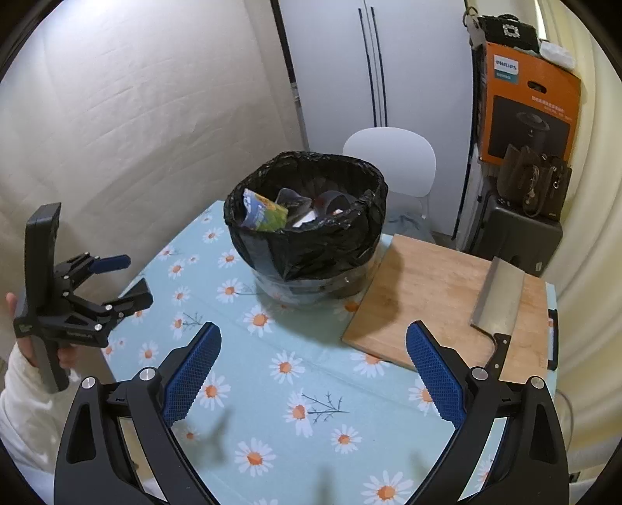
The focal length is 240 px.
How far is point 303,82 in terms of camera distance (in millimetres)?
1129

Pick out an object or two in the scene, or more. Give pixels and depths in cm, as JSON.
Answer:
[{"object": "cutting board", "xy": [428, 295], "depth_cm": 35.7}, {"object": "cleaver", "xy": [494, 299], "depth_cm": 31.1}]

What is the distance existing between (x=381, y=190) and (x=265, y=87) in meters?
0.871

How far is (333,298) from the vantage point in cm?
37.4

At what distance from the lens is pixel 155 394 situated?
6.0 centimetres

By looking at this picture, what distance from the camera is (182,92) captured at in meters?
0.552

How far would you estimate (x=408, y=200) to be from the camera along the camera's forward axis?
3.447 feet

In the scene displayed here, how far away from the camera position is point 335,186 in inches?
17.66

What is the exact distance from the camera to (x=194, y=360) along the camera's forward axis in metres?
0.085

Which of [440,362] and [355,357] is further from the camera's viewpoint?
[355,357]

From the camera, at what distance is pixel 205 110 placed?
644mm

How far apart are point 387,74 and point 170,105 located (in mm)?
999

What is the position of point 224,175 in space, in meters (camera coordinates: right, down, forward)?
(-0.313, -0.303, 0.803)

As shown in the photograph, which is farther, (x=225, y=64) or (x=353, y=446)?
(x=225, y=64)

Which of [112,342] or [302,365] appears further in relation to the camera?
[112,342]

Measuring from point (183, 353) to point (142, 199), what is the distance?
0.680 m

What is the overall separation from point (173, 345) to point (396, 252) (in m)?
0.471

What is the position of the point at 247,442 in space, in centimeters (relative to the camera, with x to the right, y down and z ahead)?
(-8.9, 26.3, 25.7)
